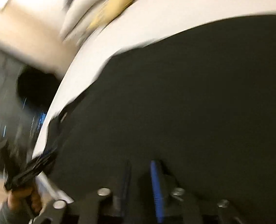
Query: The pants at pixel (x=213, y=102) and point (x=151, y=98): distance? [inches] Leave out the unit.
Result: 2.7
Query: How far is it from point (x=57, y=85) over to point (x=16, y=124)? [inches] Leave out the unit.
Result: 50.0
Query: Checking: how far is the pants at pixel (x=213, y=102) from my camera right now? [inches] Leave out the unit.
Result: 4.4
Query: Guess how far point (x=87, y=77) is from the lens. [inches] Leave out the unit.
Result: 17.3
Query: Quick one: depth of point (x=14, y=105)? [inches] Leave out the unit.
Result: 77.3
Query: Is point (x=16, y=124) nearer the camera than point (x=57, y=85), or is it the reverse?
Result: point (x=57, y=85)
Query: Is point (x=70, y=49) more distant from the camera than 200 in? True or false?
Result: False
Query: Give me the depth of point (x=205, y=135). [inches] Leave out the unit.
Result: 4.1
